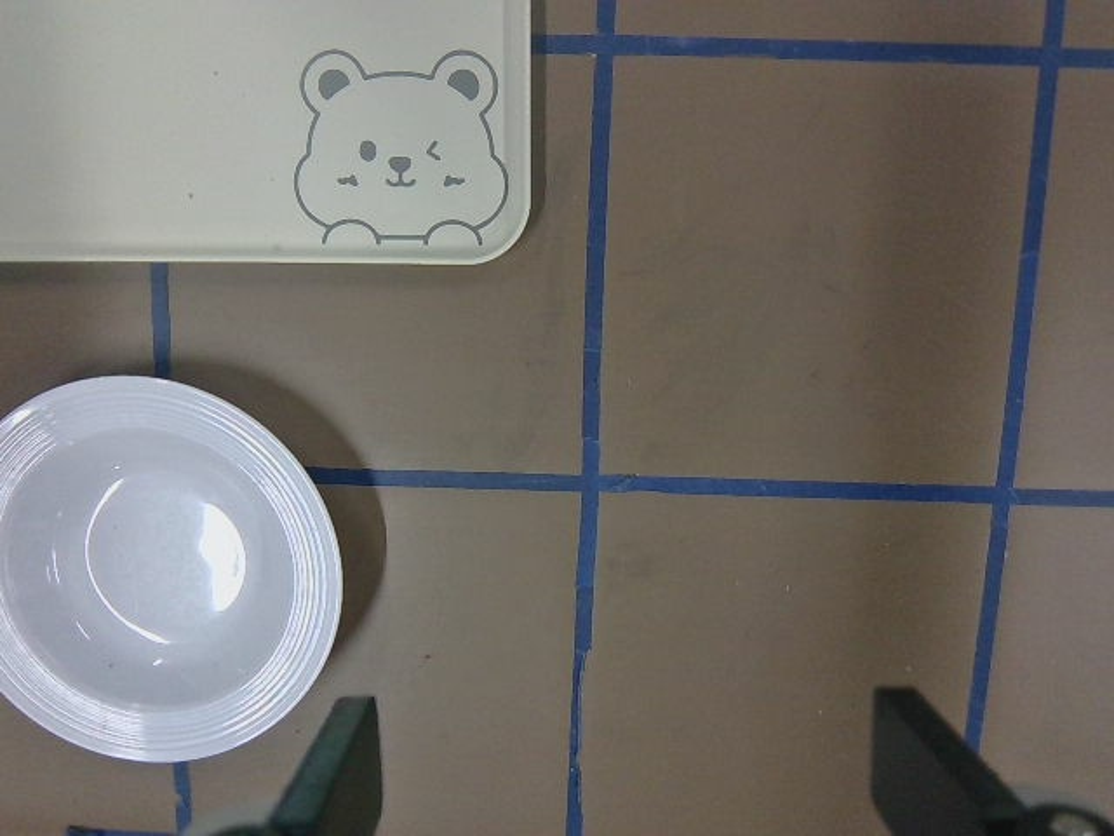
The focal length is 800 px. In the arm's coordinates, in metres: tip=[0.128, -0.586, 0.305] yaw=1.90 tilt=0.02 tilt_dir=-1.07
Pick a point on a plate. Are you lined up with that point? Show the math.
Plate: pixel (171, 556)
Spot straight below the gripper: (596, 466)
Gap right in the picture ≈ -0.251 m
Gap up in the picture ≈ -0.050 m
Picture right, in the arm's axes = (cos(yaw), sin(yaw)) = (cos(1.90), sin(1.90)) = (-0.323, 0.946)
Picture up, in the arm's axes = (-sin(yaw), cos(yaw)) = (-0.946, -0.323)
Move = gap right × picture right + gap up × picture up = -0.251 × (-0.323, 0.946) + (-0.050) × (-0.946, -0.323) = (0.128, -0.221) m
New position = tip + move = (0.128, -0.586) + (0.128, -0.221) = (0.256, -0.807) m
Length of the move = √(0.128² + (-0.221)²) = 0.255 m
Lined up (within 0.02 m)? 0.255 ≥ 0.02, so no
